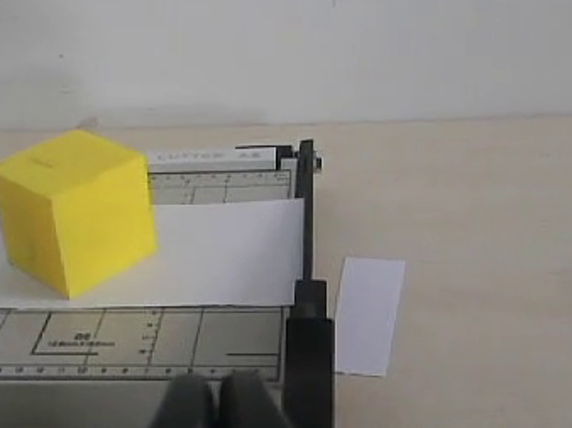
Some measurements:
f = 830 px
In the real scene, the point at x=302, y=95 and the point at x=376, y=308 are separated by 0.26 meters, point to point.
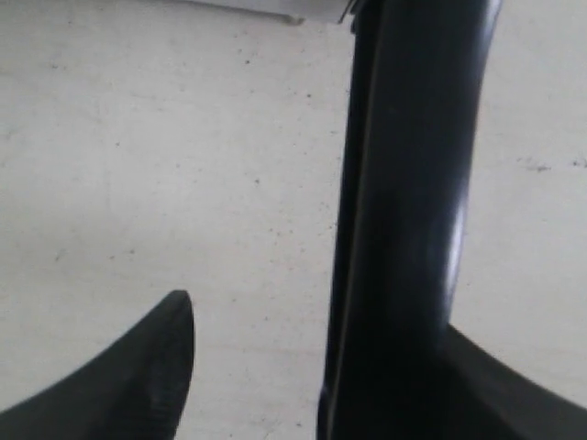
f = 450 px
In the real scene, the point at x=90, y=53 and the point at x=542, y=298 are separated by 0.17 meters, point to point.
